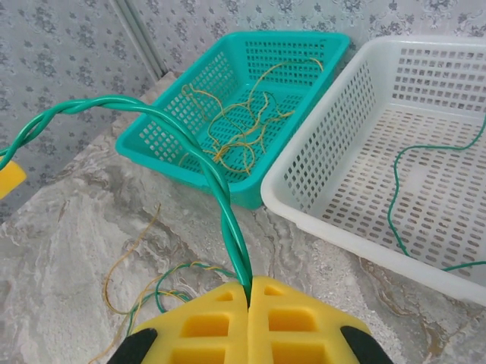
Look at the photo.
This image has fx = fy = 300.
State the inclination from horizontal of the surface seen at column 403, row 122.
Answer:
~1°
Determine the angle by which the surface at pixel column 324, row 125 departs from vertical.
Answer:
~13°
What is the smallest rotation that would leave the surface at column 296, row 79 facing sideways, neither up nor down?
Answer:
~15°
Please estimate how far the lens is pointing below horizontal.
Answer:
~48°
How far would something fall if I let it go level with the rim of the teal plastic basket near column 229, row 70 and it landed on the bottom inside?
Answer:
~10.0 centimeters
